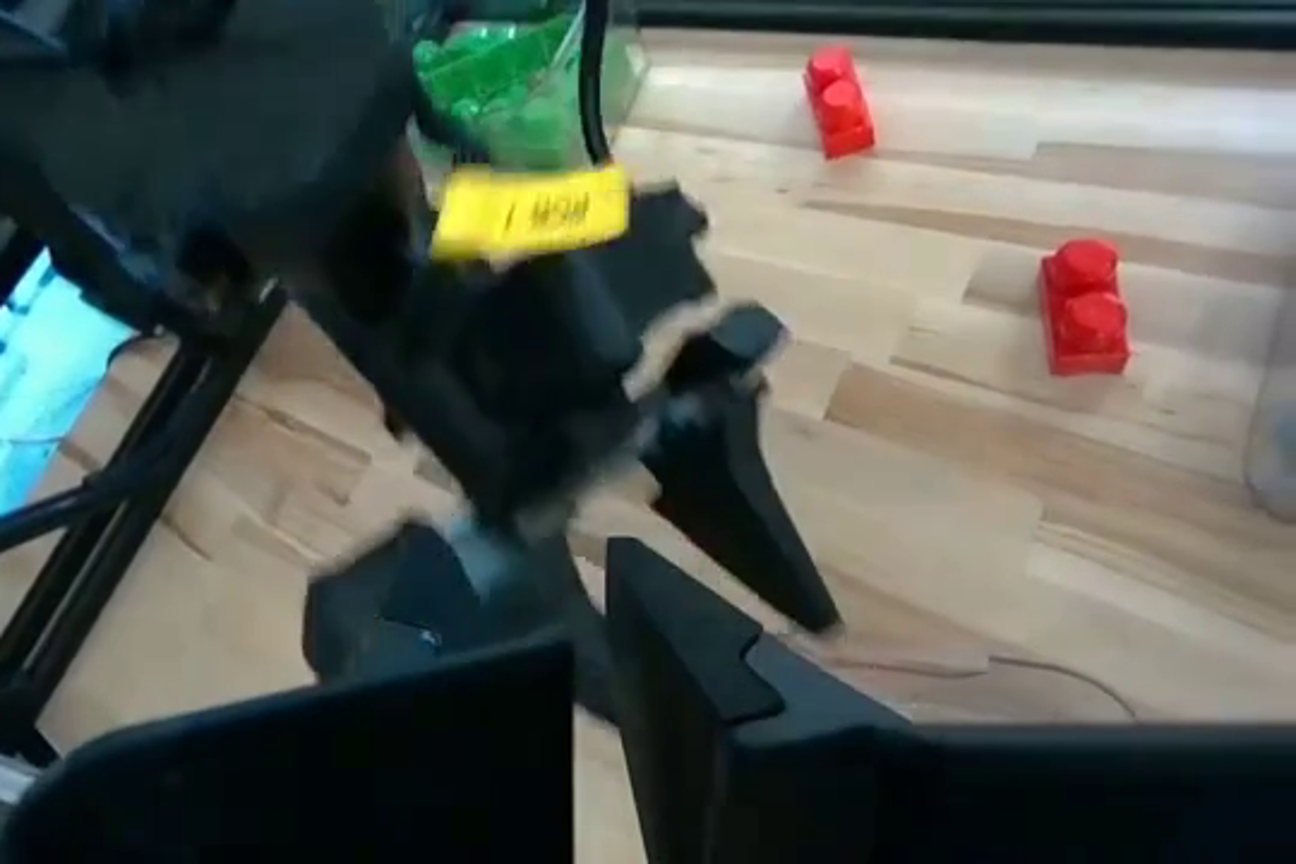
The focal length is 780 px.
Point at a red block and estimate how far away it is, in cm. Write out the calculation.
Position in the image: (1081, 286)
Endpoints: (1079, 240), (1088, 372)
Span in the image = √((1088 - 1079)² + (372 - 240)²) = 132 px
Actual span ≈ 6.6 cm
Depth = focal length · actual span / span in the image = 780 · 6.6 / 132 = 39.0 cm
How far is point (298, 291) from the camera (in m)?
0.208
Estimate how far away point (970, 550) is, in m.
0.390
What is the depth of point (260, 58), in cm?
17.0
